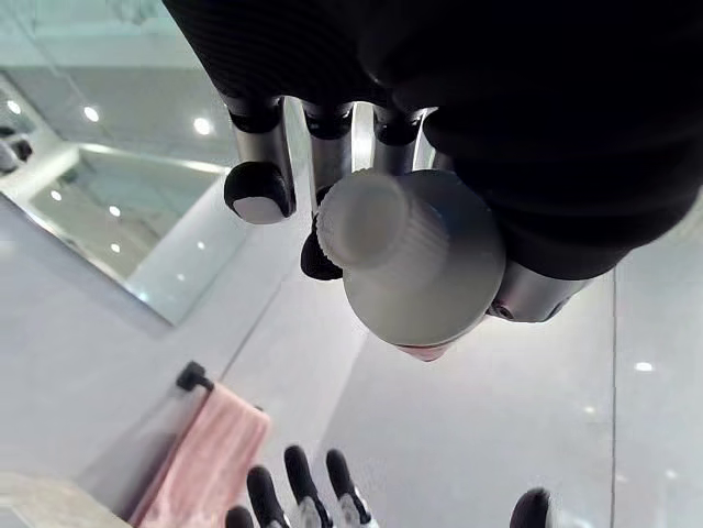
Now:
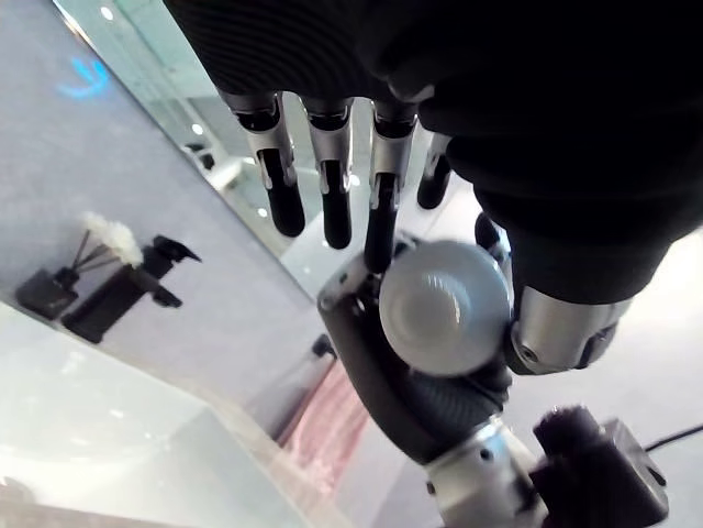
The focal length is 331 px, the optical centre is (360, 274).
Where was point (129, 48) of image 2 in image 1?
out of view
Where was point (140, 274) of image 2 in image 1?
out of view
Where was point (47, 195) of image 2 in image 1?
out of view
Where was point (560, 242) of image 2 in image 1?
on the gripper
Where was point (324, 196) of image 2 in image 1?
moved
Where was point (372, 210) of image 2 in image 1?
moved
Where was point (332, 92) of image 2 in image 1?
on the gripper
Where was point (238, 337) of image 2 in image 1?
[52, 388]
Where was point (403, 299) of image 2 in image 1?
moved
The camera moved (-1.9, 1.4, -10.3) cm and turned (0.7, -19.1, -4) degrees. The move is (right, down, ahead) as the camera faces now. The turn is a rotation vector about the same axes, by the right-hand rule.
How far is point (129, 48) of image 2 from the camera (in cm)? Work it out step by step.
Same point in image 1: out of view, so can't triangulate
Depth by eye ≈ 45.9 cm
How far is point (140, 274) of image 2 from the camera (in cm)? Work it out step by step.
Same point in image 1: out of view, so can't triangulate
Depth by eye ≈ 49.2 cm
